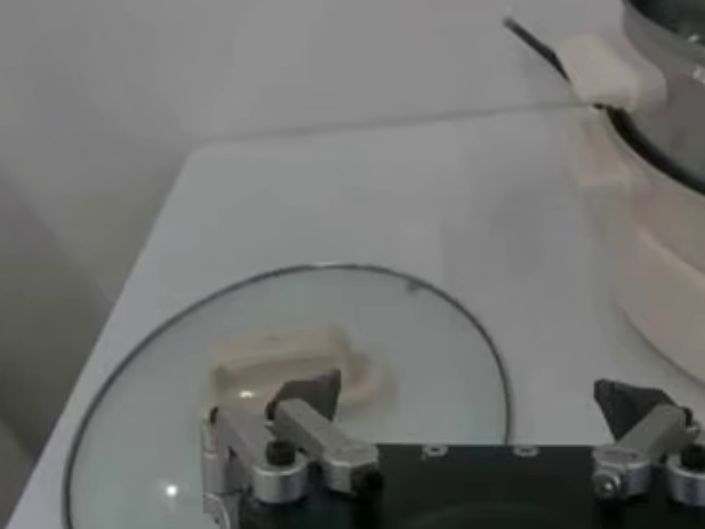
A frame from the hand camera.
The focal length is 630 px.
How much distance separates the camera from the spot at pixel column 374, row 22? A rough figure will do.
25 inches
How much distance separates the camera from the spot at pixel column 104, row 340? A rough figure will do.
20 inches
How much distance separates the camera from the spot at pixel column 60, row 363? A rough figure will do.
38 inches
